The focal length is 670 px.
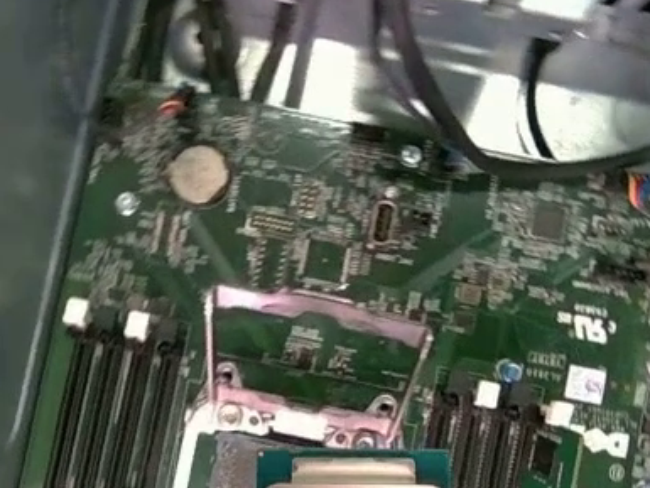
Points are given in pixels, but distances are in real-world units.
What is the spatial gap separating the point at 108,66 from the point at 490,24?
139mm

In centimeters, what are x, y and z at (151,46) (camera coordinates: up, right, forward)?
(7.5, -6.6, 25.8)

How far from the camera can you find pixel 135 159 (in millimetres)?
238

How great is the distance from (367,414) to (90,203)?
0.121 meters

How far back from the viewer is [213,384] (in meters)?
0.220

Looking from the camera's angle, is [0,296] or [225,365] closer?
[0,296]

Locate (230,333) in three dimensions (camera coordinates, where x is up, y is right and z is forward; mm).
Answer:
(-31, -33, 231)

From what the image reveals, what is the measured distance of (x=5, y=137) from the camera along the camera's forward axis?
18.2 cm

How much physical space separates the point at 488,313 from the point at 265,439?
0.288 ft

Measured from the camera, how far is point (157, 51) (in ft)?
0.847

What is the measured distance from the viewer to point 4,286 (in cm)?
19.6

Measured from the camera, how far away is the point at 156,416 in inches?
8.79

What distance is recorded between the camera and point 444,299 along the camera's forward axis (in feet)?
0.764

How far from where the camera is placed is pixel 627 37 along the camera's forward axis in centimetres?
25.8

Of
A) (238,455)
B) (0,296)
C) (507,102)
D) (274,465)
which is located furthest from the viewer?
(507,102)

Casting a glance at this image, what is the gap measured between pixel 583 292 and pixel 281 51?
142 mm

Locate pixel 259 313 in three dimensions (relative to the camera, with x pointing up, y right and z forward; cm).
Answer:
(-2.4, -2.3, 22.8)

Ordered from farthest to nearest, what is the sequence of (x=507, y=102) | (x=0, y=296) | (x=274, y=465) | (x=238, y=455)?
(x=507, y=102)
(x=238, y=455)
(x=0, y=296)
(x=274, y=465)

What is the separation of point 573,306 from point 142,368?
0.490 feet

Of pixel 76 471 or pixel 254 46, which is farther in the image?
pixel 254 46

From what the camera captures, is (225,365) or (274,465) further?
(225,365)

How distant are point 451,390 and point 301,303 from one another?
58 mm

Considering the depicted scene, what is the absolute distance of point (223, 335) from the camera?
0.756 feet
